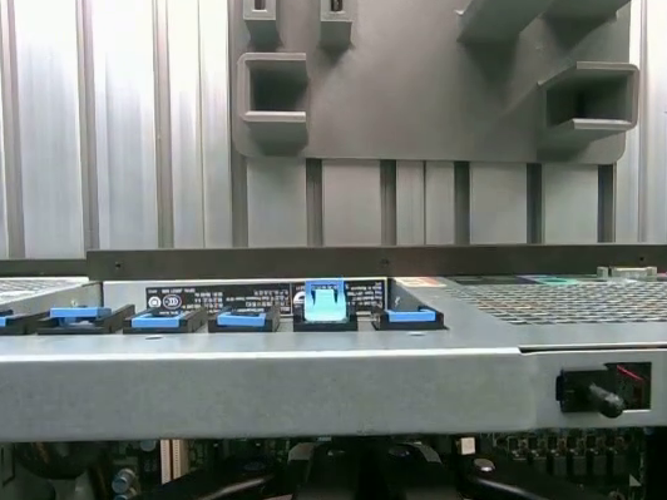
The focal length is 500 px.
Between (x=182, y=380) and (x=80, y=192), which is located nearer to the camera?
(x=182, y=380)

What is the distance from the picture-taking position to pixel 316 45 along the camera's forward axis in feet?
0.838

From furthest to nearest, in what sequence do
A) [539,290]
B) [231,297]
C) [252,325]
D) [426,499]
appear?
[231,297]
[539,290]
[252,325]
[426,499]

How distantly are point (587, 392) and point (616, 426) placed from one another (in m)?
0.013

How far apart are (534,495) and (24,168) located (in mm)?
275

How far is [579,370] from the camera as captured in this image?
97 mm

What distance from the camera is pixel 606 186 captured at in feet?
0.886

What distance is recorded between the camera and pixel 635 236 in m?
0.270

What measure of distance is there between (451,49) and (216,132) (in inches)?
5.15

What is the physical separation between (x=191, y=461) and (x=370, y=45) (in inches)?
9.12

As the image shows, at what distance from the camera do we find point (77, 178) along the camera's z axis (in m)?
0.258

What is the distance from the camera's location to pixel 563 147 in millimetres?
260

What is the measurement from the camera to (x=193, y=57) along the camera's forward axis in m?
0.258

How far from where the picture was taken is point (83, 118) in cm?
25.7

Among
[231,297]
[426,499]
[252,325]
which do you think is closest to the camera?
[426,499]

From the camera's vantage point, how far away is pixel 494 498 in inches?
3.66

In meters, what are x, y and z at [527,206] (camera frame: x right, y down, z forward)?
(0.106, -0.024, 0.268)

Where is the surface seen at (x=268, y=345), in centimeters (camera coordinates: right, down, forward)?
(-1.3, 2.0, 10.2)

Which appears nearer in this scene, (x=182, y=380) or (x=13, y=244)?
(x=182, y=380)

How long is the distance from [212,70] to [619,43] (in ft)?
0.712

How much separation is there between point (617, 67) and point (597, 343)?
0.177m

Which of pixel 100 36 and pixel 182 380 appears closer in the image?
pixel 182 380

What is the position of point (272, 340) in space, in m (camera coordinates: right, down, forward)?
(-0.013, 0.020, 0.107)
